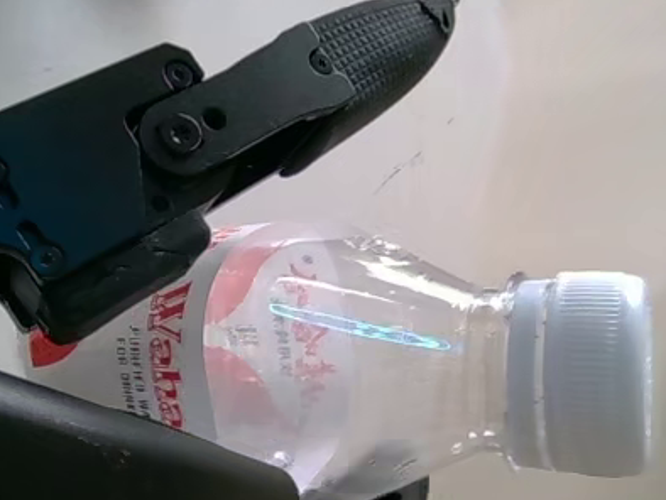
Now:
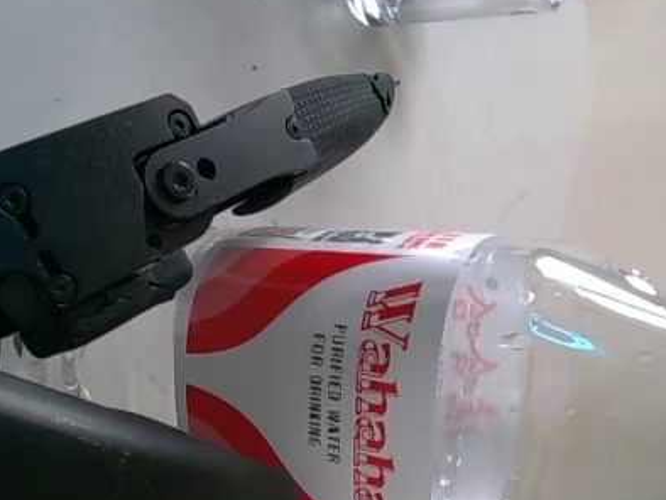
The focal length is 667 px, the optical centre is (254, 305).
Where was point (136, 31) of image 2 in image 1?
out of view
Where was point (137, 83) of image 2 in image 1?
out of view
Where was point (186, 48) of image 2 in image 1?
out of view
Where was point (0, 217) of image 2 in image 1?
on the gripper
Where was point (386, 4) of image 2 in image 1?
out of view
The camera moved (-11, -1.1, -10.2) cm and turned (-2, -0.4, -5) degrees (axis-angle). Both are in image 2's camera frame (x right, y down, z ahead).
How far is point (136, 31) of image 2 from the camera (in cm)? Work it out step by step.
Match in image 1: out of view, so can't triangulate
Estimated depth ≈ 19.3 cm
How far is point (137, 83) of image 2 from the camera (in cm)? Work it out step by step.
Match in image 1: out of view, so can't triangulate
Estimated depth ≈ 19.6 cm
